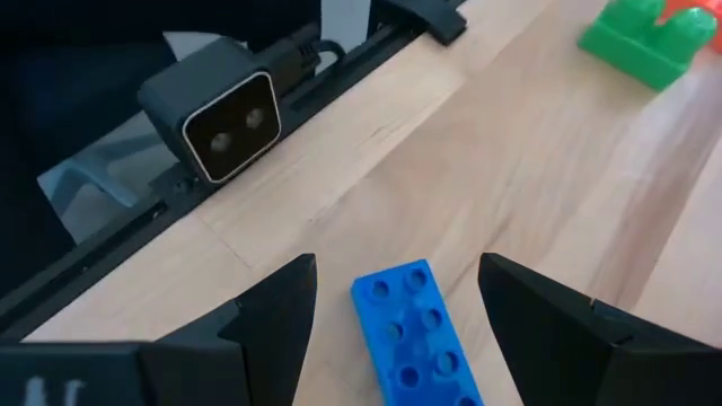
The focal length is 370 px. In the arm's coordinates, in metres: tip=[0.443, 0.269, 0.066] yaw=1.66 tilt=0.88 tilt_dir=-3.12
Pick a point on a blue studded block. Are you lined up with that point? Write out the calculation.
Blue studded block: pixel (416, 334)
Spot straight below the gripper: (382, 298)
Error right in the image ≈ 0.013 m
Error up in the image ≈ -0.013 m
Image right, in the arm's axes = (cos(yaw), sin(yaw)) = (cos(1.66), sin(1.66)) = (-0.089, 0.996)
Image up, in the arm's axes = (-sin(yaw), cos(yaw)) = (-0.996, -0.089)
Move = error right × image right + error up × image up = 0.013 × (-0.089, 0.996) + (-0.013) × (-0.996, -0.089) = (0.012, 0.014) m
Target = tip + move = (0.443, 0.269) + (0.012, 0.014) = (0.455, 0.283) m
Length of the move = √(0.012² + 0.014²) = 0.018 m
Lined up (within 0.02 m)? 0.018 < 0.02, so yes
